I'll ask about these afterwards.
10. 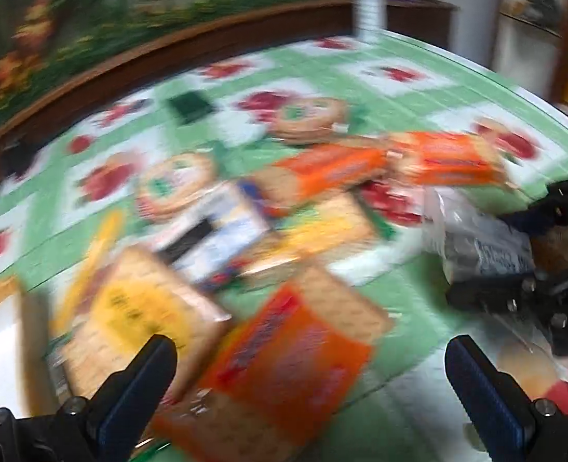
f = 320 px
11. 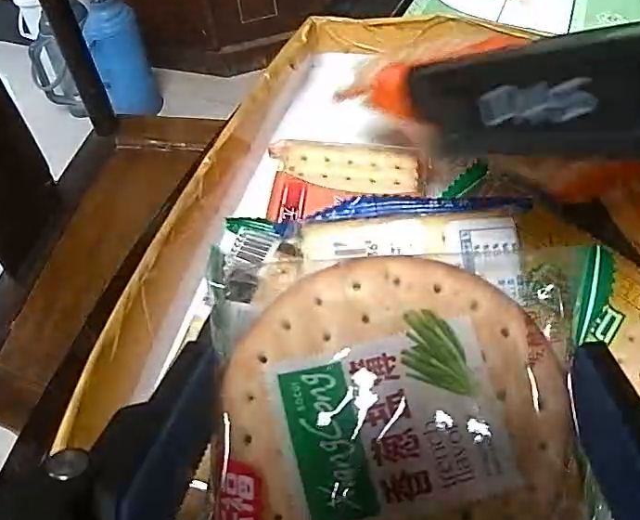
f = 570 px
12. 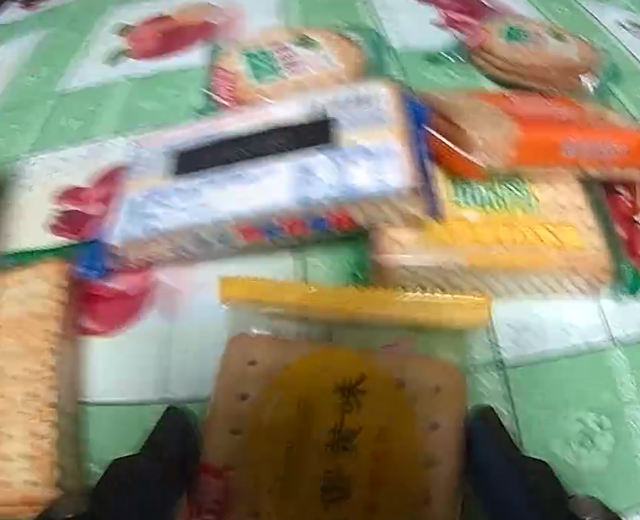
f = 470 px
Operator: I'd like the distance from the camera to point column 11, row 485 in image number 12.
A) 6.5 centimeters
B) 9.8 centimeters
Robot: B)
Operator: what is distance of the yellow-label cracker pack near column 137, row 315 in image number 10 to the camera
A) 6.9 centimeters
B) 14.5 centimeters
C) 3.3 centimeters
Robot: B)
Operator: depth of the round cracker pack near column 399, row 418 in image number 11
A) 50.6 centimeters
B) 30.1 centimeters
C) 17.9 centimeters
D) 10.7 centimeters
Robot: D)
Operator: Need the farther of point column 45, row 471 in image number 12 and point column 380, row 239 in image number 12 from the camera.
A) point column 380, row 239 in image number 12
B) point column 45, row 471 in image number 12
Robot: A)
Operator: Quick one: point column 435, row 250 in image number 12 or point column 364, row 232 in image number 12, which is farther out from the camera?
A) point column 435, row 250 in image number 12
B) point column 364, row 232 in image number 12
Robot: B)
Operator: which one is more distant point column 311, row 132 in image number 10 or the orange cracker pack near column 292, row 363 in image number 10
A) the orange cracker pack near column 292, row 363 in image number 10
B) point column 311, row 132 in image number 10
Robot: B)
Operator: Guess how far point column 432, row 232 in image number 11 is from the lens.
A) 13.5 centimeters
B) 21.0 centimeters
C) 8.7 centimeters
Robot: A)
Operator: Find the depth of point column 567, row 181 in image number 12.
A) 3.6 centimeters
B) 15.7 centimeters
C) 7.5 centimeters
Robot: B)
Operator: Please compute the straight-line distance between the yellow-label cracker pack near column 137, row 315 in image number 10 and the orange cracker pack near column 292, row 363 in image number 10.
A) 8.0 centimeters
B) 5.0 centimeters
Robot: A)
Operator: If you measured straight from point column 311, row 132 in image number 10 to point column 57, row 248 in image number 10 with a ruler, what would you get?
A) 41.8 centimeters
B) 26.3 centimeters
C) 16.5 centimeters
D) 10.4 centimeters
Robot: B)
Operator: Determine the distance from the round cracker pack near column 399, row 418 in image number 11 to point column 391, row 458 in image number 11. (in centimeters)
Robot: 0.8 centimeters
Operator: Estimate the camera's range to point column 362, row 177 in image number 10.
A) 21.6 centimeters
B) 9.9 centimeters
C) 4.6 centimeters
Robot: A)
